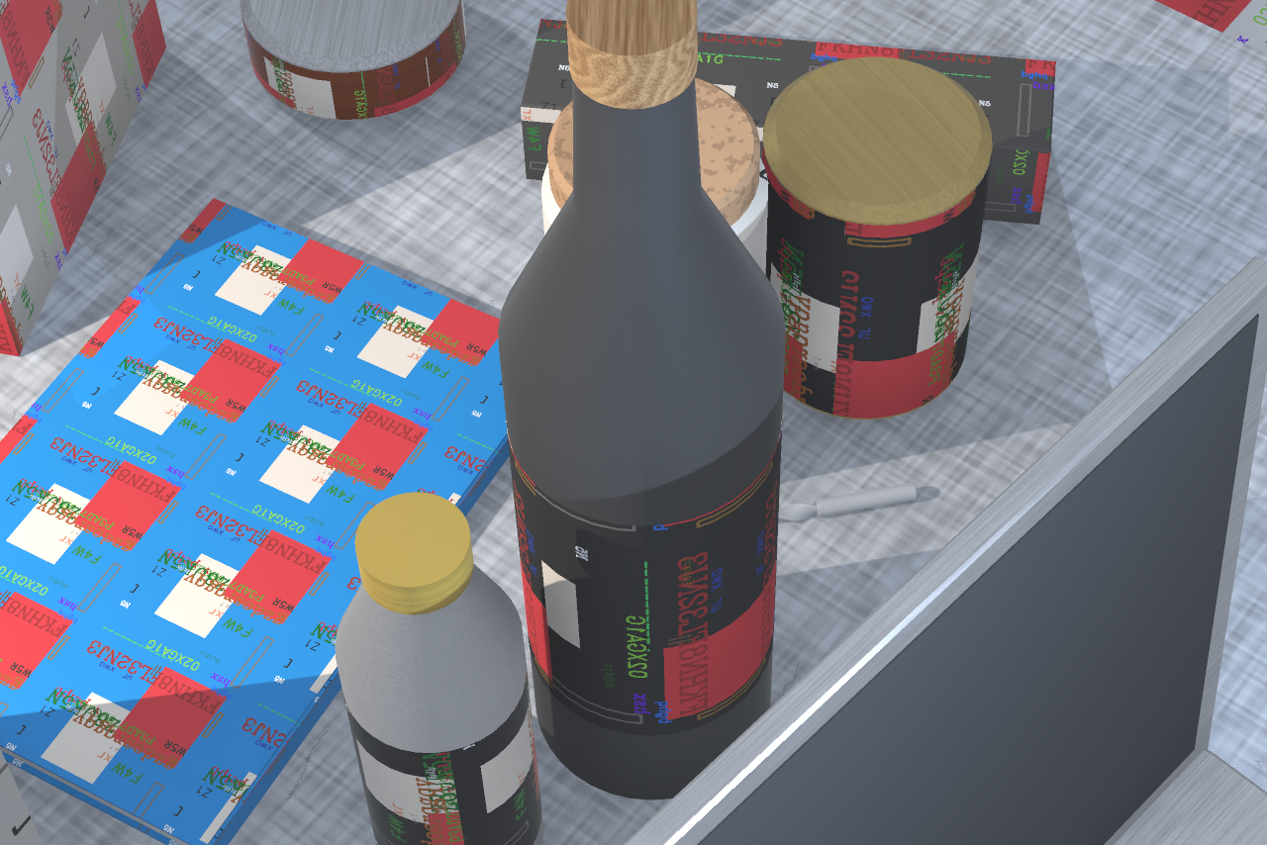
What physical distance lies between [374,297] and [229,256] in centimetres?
5.8

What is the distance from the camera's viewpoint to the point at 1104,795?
732 millimetres

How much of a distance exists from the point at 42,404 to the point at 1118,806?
0.39 meters

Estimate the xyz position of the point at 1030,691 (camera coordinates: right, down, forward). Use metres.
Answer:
(0.101, 0.068, 0.644)

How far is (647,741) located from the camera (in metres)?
0.76

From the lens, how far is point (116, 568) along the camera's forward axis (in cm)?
83.6

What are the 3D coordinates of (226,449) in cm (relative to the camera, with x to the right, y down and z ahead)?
(-14.0, 0.9, 86.5)

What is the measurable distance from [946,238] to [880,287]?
2.7 cm

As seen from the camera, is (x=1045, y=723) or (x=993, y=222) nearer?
(x=1045, y=723)

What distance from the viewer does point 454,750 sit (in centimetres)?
69.3

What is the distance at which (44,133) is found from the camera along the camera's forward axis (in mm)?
894

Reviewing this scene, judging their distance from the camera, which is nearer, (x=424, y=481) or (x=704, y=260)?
(x=704, y=260)

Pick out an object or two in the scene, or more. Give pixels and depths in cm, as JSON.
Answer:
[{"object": "can", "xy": [874, 232], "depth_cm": 79.8}]

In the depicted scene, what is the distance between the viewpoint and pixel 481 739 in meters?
0.69

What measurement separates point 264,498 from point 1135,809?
0.30 m

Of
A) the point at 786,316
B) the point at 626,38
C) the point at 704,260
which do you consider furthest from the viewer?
the point at 786,316

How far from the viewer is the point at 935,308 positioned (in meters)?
0.84

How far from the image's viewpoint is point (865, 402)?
868 mm
